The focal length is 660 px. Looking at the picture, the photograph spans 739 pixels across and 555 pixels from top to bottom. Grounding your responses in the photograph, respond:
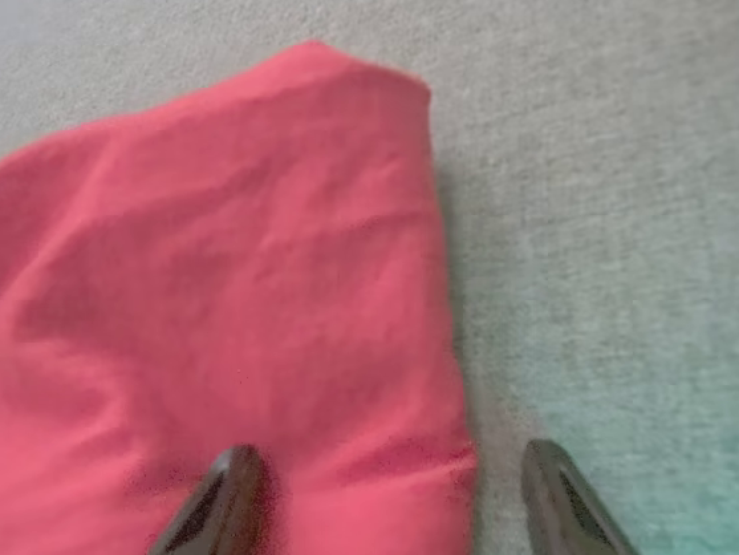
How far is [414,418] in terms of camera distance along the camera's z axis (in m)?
0.092

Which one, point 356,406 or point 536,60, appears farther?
point 536,60

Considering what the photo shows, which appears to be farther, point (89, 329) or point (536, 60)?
point (536, 60)

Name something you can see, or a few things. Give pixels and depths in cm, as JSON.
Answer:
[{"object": "garment", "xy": [60, 406], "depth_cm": 10.0}]

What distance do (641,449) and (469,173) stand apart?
2.43 inches

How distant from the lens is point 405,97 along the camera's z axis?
11.0cm

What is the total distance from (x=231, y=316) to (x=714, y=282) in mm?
72

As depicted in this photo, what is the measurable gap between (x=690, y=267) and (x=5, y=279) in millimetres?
111

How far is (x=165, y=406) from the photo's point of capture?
99 millimetres

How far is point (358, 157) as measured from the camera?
0.345 ft

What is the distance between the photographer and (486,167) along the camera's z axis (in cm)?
12.7

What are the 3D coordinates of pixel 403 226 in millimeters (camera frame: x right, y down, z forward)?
(5, -8, 102)

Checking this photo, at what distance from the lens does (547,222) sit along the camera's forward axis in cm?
11.5

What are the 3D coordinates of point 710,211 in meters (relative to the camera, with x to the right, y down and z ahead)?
(0.053, -0.010, 0.103)

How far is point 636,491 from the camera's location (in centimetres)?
8.8

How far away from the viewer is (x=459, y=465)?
0.091 m

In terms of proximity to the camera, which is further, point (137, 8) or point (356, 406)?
point (137, 8)
